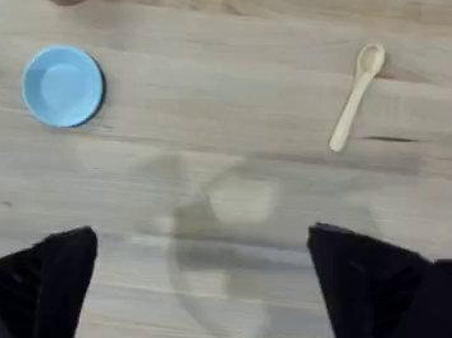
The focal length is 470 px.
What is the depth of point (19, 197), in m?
0.473
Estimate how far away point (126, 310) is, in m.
0.477
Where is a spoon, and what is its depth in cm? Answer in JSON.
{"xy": [354, 96], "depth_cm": 45.9}
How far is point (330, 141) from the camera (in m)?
0.464
